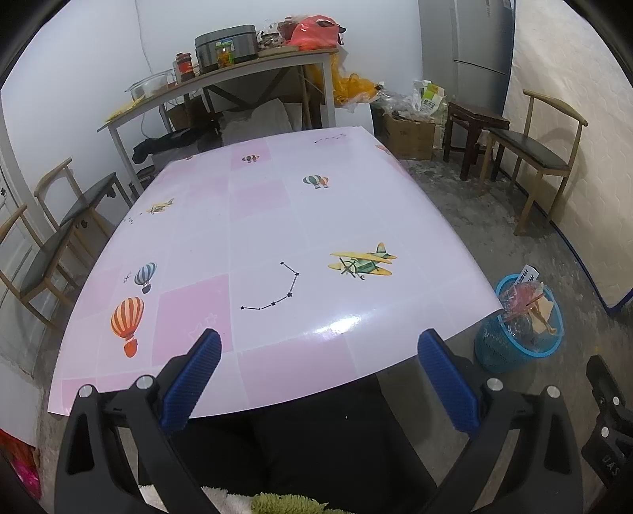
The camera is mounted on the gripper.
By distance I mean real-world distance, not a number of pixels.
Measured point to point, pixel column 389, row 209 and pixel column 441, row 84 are 1.803 meters apart.
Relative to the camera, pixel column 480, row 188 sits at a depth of 1.059 meters.
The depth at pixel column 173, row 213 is 0.372 meters.
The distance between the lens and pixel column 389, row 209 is 0.309 meters.
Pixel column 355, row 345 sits 0.190 meters from the camera.
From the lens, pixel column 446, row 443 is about 0.429 meters away.
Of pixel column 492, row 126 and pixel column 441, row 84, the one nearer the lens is pixel column 492, row 126.
